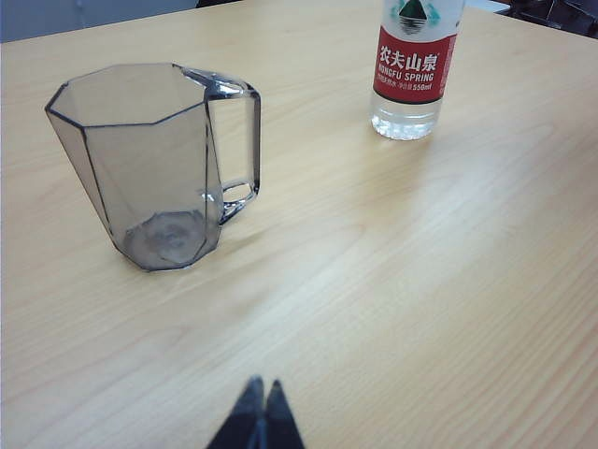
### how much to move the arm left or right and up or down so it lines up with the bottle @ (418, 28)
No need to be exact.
9 cm right, 5 cm up

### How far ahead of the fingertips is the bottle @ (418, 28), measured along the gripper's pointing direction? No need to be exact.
30 cm

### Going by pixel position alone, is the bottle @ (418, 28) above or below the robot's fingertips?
above

